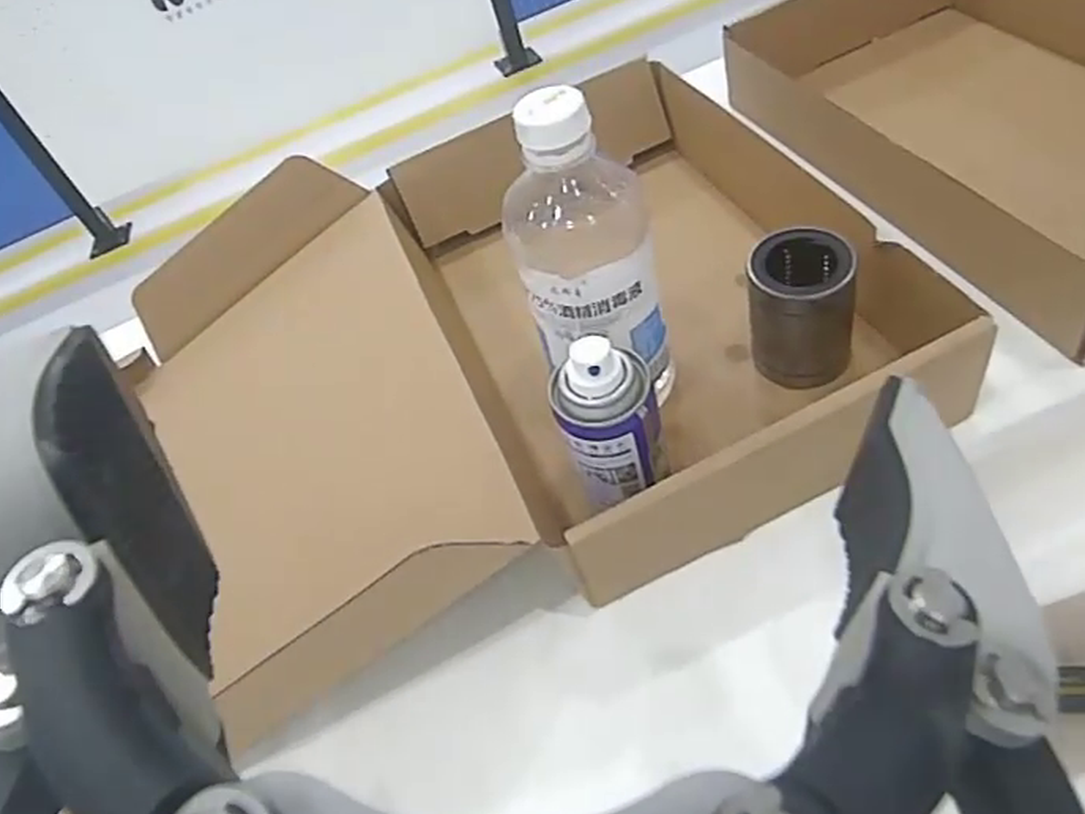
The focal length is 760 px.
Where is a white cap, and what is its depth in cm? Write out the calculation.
Pixel: (549, 123)
Edge pixels: (514, 131), (591, 119)
Size in the image = sqrt((591 - 514)^2 + (131 - 119)^2) = 78 px
Actual size ≈ 3.1 cm
Distance from the camera = focal length * actual size / size in the image = 760 * 3.1 / 78 = 30.2 cm
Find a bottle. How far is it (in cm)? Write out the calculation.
Pixel: (577, 221)
Edge pixels: (514, 259), (649, 238)
Size in the image = sqrt((649 - 514)^2 + (259 - 238)^2) = 137 px
Actual size ≈ 6.0 cm
Distance from the camera = focal length * actual size / size in the image = 760 * 6.0 / 137 = 33.3 cm
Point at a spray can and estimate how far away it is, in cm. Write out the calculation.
Pixel: (606, 401)
Edge pixels: (564, 435), (654, 397)
Size in the image = sqrt((654 - 564)^2 + (435 - 397)^2) = 98 px
Actual size ≈ 4.0 cm
Distance from the camera = focal length * actual size / size in the image = 760 * 4.0 / 98 = 31.0 cm
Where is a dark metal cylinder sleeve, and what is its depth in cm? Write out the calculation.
Pixel: (801, 273)
Edge pixels: (802, 227), (802, 387)
Size in the image = 387 - 227 = 160 px
Actual size ≈ 8.1 cm
Distance from the camera = focal length * actual size / size in the image = 760 * 8.1 / 160 = 38.5 cm
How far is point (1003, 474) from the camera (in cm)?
33.8
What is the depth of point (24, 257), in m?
2.491
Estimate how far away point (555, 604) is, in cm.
35.6
